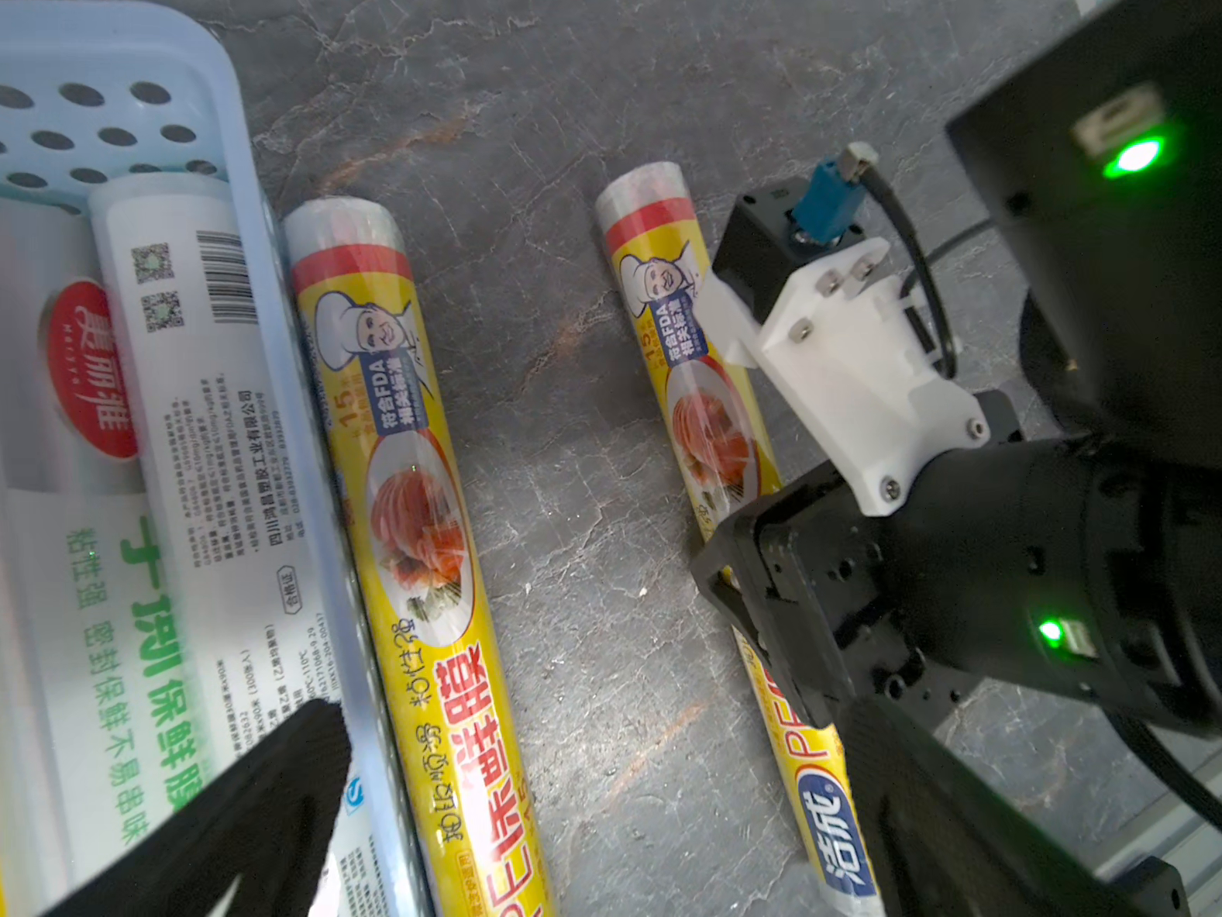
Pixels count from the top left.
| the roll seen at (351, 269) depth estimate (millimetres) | 175 |
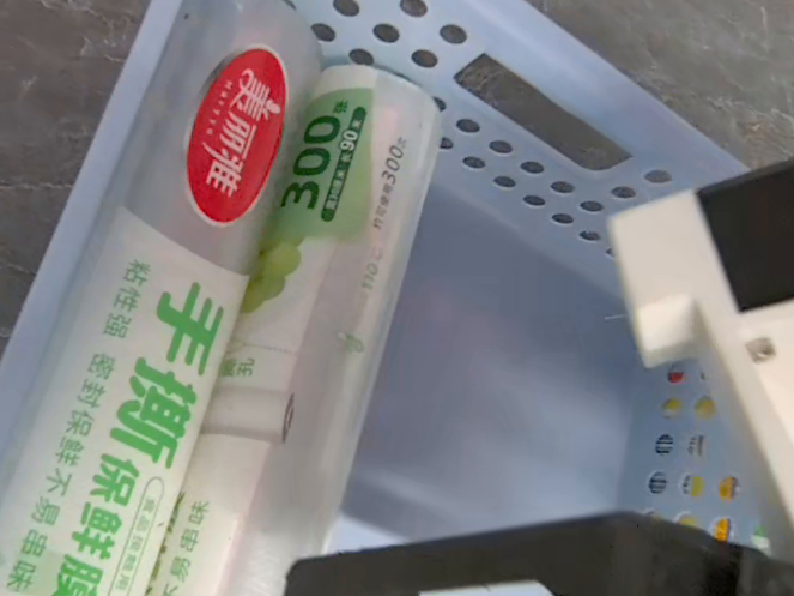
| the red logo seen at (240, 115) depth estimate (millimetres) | 227 |
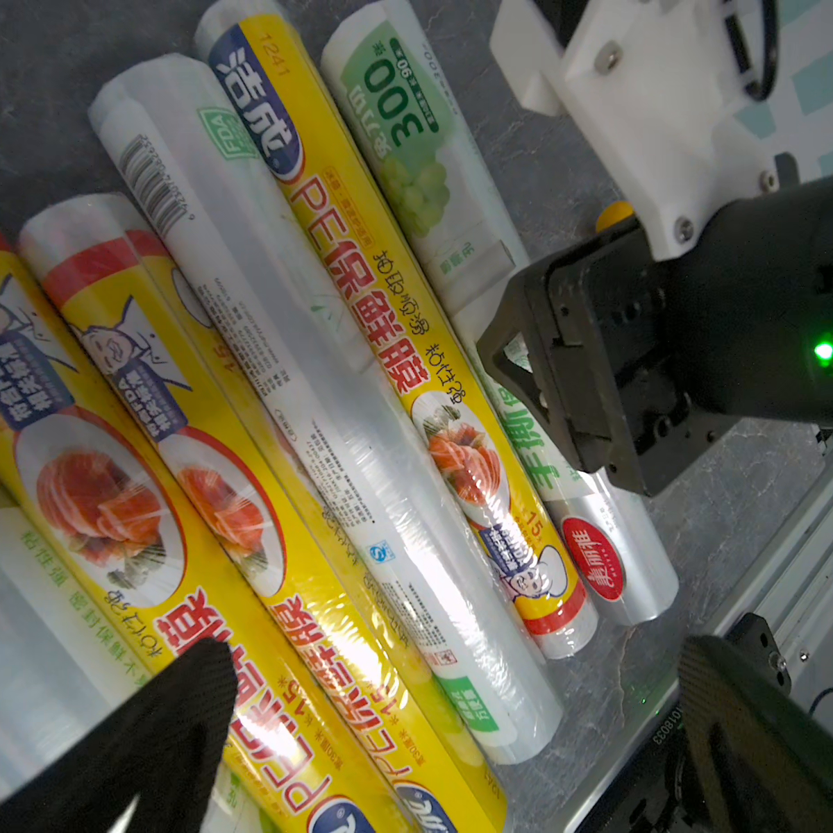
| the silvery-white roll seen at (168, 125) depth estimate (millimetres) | 158 |
